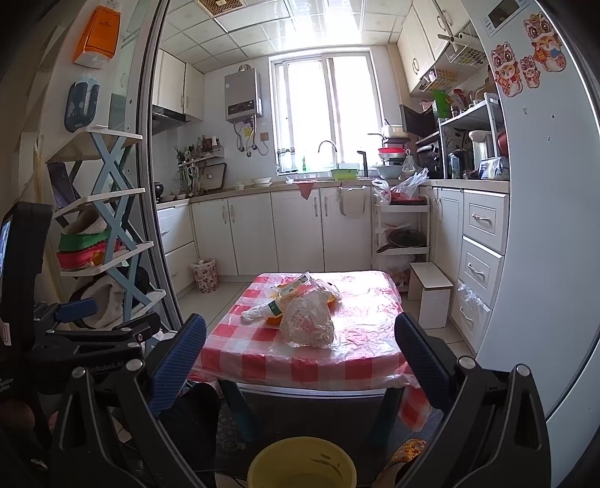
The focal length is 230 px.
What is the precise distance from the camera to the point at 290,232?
1740 mm

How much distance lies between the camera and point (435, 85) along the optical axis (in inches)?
47.15

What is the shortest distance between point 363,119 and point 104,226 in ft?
7.24

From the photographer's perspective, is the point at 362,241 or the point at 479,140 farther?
the point at 362,241

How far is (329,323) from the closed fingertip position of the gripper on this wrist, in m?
0.39

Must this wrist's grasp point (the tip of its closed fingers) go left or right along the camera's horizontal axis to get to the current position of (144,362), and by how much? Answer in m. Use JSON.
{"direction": "left", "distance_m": 0.065}

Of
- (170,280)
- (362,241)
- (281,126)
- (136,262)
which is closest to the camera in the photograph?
(136,262)

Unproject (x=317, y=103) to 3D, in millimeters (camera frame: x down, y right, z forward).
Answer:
(-1465, 175, 1950)

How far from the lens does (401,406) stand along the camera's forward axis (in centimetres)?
45.7

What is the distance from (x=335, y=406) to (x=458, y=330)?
74.1cm

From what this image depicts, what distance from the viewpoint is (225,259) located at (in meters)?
1.88

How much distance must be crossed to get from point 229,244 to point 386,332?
1575mm

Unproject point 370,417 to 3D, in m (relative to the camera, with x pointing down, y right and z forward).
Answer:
(0.587, 0.249, 0.630)

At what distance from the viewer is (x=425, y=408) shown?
0.38 metres

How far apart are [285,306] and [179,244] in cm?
144.7

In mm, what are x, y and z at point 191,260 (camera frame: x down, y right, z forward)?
(83, -918, 1793)

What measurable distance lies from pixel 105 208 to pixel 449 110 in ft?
6.45

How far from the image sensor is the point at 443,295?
1013mm

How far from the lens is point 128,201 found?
553mm

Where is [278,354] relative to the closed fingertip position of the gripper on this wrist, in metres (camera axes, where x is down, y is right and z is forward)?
(0.184, -0.047, 0.324)

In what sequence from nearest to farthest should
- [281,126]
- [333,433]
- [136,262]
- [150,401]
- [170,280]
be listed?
[150,401]
[136,262]
[333,433]
[170,280]
[281,126]

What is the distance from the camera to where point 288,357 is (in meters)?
0.44

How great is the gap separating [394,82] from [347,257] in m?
1.79

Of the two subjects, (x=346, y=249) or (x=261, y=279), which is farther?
(x=346, y=249)

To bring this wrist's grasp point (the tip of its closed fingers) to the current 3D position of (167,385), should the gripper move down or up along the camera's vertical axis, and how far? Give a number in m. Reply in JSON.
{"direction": "down", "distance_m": 0.018}

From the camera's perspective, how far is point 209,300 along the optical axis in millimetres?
1637
